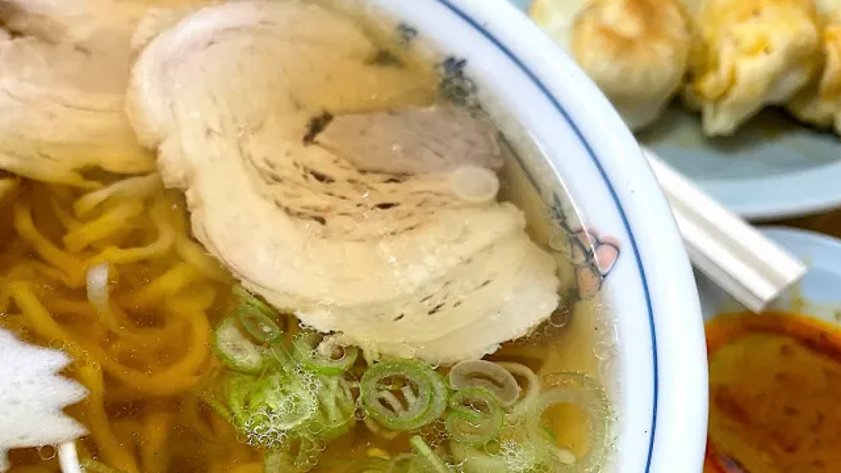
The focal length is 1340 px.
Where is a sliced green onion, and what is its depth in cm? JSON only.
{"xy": [568, 398], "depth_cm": 24.7}
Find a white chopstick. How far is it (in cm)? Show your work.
Location: (727, 243)
Edges: (643, 153), (781, 293)
Size in pixels = √((781 − 643)² + (293 − 153)²) = 197 px
Physical size ≈ 4.4 cm
Depth = focal length × physical size / size in pixels = 1340 × 4.4 / 197 = 29.9 cm
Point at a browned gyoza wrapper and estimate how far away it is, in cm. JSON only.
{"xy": [740, 21], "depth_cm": 35.3}
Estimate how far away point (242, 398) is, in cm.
24.9
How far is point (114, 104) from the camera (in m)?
0.290
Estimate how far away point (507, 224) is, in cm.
27.0
